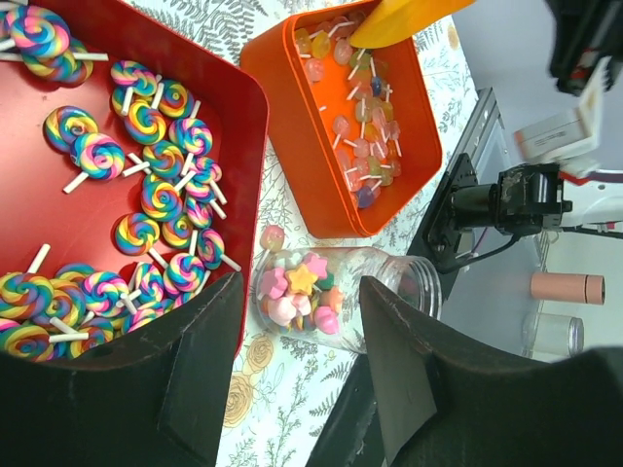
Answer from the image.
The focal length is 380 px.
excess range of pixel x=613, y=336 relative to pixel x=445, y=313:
154 cm
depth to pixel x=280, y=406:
32 cm
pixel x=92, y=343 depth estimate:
20 cm
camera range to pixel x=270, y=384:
32 cm
